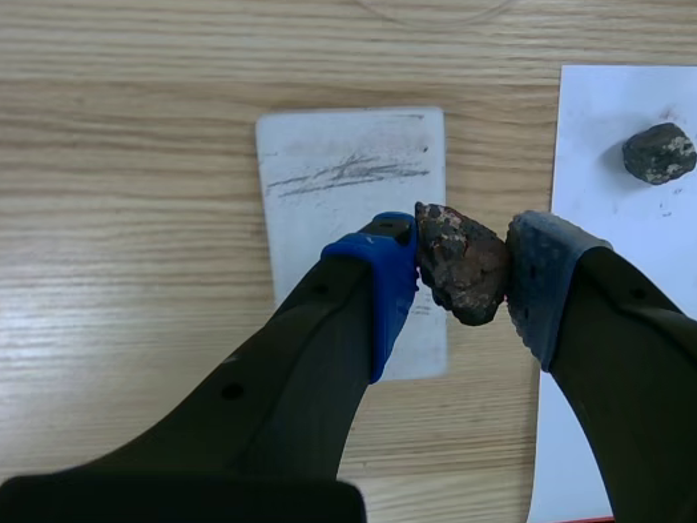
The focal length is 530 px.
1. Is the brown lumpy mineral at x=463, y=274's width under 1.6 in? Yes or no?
Yes.
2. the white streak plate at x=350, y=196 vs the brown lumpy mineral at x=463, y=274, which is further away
The white streak plate.
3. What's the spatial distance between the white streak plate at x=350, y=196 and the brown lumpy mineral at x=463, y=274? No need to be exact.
About 6 cm.
